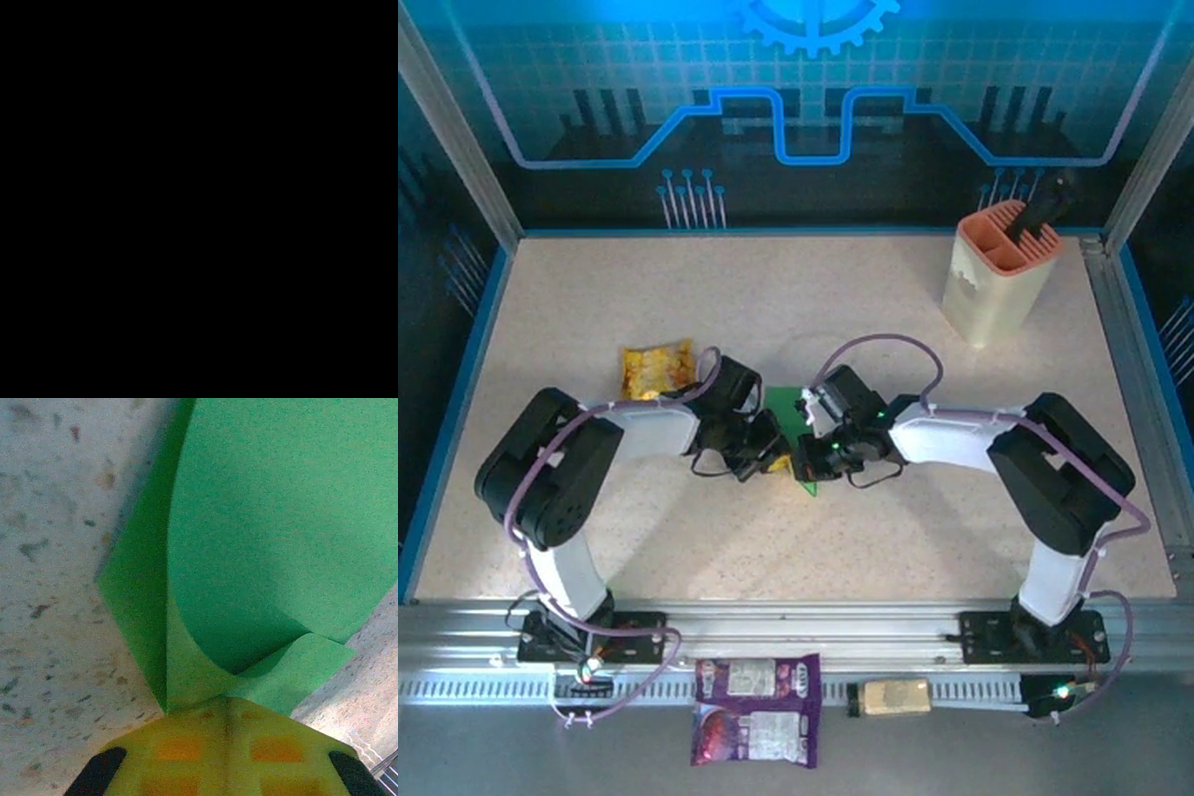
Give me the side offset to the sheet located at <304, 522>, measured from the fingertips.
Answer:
1.7 centimeters to the right
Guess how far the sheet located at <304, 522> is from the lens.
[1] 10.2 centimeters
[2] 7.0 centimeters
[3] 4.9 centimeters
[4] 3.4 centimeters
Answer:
[2]
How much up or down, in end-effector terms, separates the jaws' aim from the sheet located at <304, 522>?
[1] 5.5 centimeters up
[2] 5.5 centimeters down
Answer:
[1]
